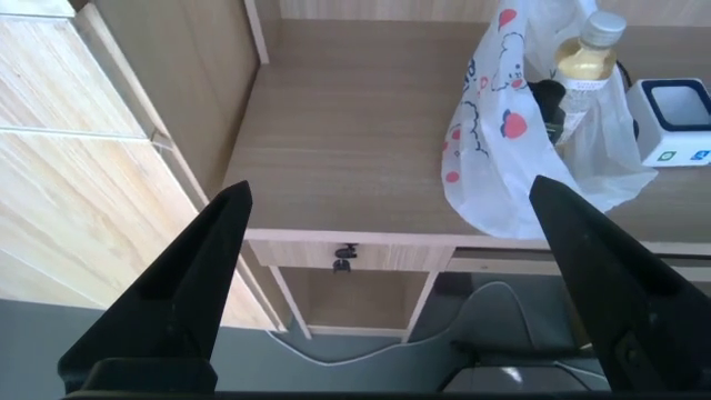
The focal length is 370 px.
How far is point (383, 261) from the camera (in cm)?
56.1
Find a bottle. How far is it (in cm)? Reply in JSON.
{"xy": [586, 56], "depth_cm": 41.2}
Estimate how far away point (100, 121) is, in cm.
37.9
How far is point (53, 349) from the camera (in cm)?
110.3
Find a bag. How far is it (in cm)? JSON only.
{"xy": [500, 151], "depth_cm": 39.2}
